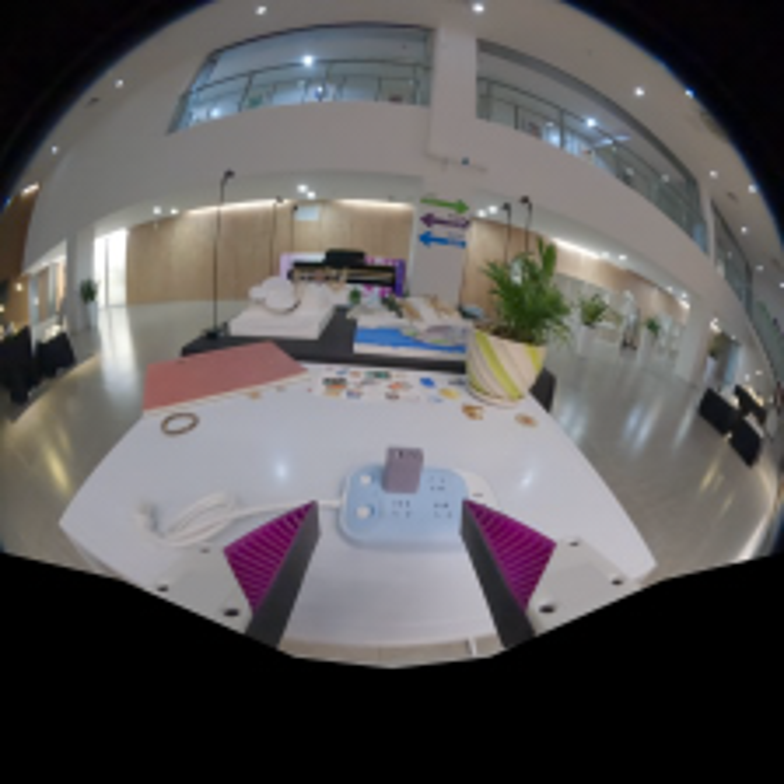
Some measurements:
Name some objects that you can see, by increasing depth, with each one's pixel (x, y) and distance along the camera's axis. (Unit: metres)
light blue power strip: [432, 516]; 0.299 m
potted green plant: [505, 351]; 0.559 m
red folder: [208, 376]; 0.582 m
potted green plant: [593, 309]; 4.245 m

